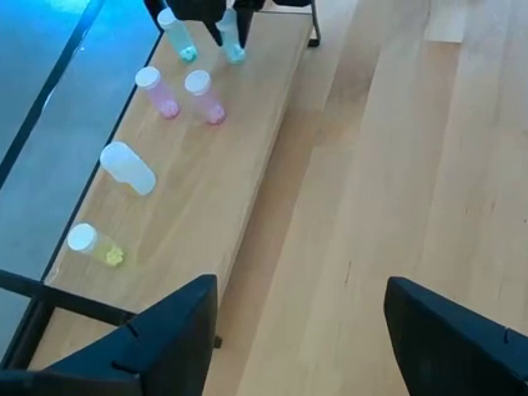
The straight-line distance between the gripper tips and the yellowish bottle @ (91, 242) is 31 cm.
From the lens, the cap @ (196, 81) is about 40 cm away.
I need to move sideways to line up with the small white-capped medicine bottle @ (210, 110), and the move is 7 cm to the left.
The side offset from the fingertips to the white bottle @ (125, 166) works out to 15 cm to the left.
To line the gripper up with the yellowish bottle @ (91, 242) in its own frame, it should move 17 cm to the left and 8 cm down.
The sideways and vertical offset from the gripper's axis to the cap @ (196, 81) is 8 cm to the left and 6 cm up.
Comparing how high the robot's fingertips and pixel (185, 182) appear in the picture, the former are lower.
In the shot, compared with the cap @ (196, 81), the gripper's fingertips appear lower.
